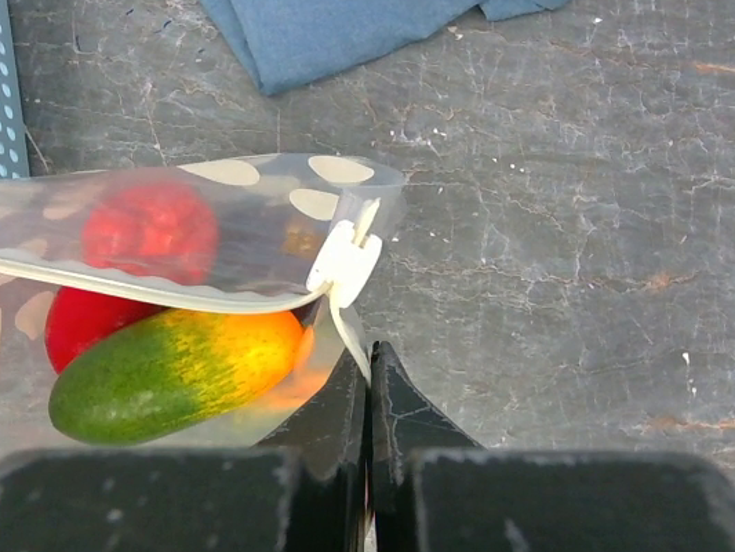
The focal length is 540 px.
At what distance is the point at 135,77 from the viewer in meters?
0.382

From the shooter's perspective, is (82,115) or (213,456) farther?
(82,115)

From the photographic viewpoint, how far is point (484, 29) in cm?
39.6

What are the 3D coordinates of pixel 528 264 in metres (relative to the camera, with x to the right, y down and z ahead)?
(0.114, -0.008, 0.379)

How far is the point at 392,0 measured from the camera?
1.261ft

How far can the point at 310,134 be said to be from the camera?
15.06 inches

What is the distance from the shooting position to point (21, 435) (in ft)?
1.159

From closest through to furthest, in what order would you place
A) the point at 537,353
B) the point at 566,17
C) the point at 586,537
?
the point at 586,537 → the point at 537,353 → the point at 566,17

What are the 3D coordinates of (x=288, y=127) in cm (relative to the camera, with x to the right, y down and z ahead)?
(-5.5, -10.4, 38.2)

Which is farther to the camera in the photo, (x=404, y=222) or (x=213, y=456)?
(x=404, y=222)

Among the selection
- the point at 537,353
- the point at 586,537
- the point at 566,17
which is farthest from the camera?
the point at 566,17

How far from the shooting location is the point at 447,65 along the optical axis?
1.286 ft

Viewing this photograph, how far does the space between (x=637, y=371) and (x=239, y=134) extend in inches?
12.87

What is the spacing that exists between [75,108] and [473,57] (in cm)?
28.5

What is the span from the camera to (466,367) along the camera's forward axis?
0.370 m

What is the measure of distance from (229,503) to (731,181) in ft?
1.516

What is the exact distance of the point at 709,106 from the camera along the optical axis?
397 millimetres

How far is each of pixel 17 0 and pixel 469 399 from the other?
1.386 feet

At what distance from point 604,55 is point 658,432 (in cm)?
27.6

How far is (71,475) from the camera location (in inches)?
1.32

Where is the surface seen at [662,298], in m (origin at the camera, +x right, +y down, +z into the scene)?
(0.212, 0.016, 0.380)

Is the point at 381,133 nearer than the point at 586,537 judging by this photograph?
No

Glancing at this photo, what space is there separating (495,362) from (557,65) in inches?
8.75
